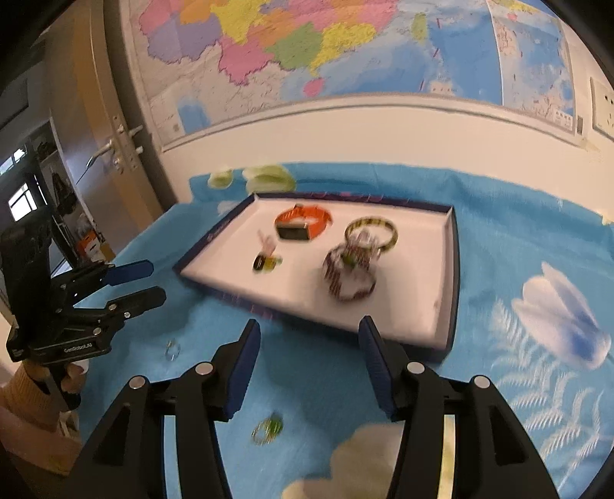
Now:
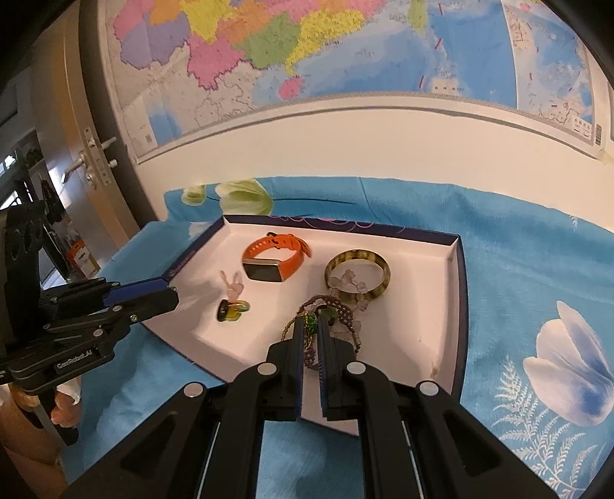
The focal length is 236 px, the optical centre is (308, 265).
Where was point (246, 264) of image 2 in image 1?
[278, 227]
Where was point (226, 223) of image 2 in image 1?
[256, 199]
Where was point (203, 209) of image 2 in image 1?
[229, 191]
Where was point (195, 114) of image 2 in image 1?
[225, 106]
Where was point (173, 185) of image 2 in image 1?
[199, 171]
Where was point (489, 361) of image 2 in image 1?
[481, 302]
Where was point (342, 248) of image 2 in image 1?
[358, 215]
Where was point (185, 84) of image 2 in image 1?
[216, 79]
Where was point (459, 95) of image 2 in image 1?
[453, 95]
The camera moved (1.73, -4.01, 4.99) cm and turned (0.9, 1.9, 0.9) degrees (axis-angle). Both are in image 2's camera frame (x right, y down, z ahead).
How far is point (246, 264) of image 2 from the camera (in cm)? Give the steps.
Match in image 1: (278, 227)
Lens distortion: small
Without the rotation = (278, 227) rotated by (-0.9, -1.9, -0.9) degrees = (270, 231)
Parallax in y = 231 - 264 = -33 px
Pixels from centre = 231 - 265 = -34 px
Depth = (focal length * move down - pixels from centre * move ahead) / parallax = (236 * (-4.01) - (-34) * 4.99) / (-33) = (-946.36 - (-169.66)) / (-33) = -776.7 / (-33) = 23.5 cm
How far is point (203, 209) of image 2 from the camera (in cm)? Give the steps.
Match in image 1: (229, 191)
Lens distortion: too large to triangulate
Depth by eye ≈ 42.4 cm
